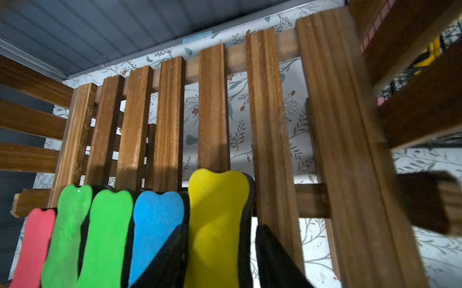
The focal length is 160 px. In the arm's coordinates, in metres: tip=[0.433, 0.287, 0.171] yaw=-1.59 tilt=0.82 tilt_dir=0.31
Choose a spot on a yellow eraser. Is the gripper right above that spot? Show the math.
Yellow eraser: at (215, 224)
Spot straight below the gripper: (224, 233)
Error right in the image ≈ 0.000 m
Error up in the image ≈ 0.006 m
Image right, in the arm's axes = (cos(yaw), sin(yaw)) = (cos(-1.59), sin(-1.59)) = (-0.019, -1.000)
Image up, in the arm's axes = (-sin(yaw), cos(yaw)) = (1.000, -0.019)
Move = error right × image right + error up × image up = 0.000 × (-0.019, -1.000) + 0.006 × (1.000, -0.019) = (0.006, 0.000) m
New position = tip + move = (0.433, 0.287) + (0.006, 0.000) = (0.439, 0.287) m
Distance to move = √(0.006² + 0.000²) = 0.006 m
Lined up (within 0.02 m)? 0.006 < 0.02, so yes
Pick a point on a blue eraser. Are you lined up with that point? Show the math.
Blue eraser: at (155, 224)
Spot straight below the gripper: (224, 233)
Error right in the image ≈ -0.043 m
Error up in the image ≈ 0.003 m
Image right, in the arm's axes = (cos(yaw), sin(yaw)) = (cos(-1.59), sin(-1.59)) = (-0.019, -1.000)
Image up, in the arm's axes = (-sin(yaw), cos(yaw)) = (1.000, -0.019)
Move = error right × image right + error up × image up = -0.043 × (-0.019, -1.000) + 0.003 × (1.000, -0.019) = (0.004, 0.043) m
New position = tip + move = (0.433, 0.287) + (0.004, 0.043) = (0.437, 0.330) m
Distance to move = √(0.004² + 0.043²) = 0.043 m
Lined up (within 0.02 m)? 0.043 ≥ 0.02, so no
